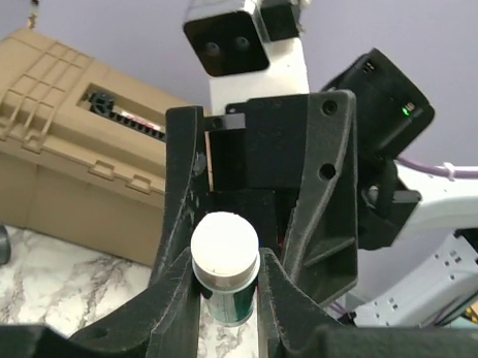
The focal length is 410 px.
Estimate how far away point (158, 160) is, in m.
0.530
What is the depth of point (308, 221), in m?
0.179
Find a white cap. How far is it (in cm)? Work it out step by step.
Pixel: (225, 239)
Opposite edges: (225, 212), (225, 292)
Size in pixels = 292 - 212 = 80 px
Physical size ~ 2.2 cm
Depth = focal length * physical size / size in pixels = 410 * 2.2 / 80 = 11.3 cm
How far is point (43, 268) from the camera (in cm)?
57.5
